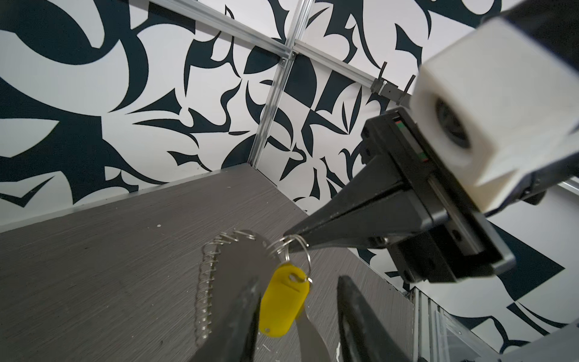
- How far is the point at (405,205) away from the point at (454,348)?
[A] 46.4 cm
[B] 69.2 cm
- [B]
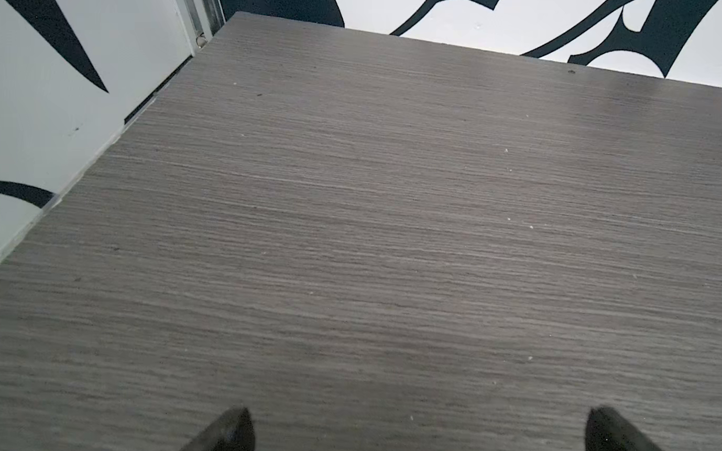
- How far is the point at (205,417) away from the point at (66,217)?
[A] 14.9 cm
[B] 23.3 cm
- [A]
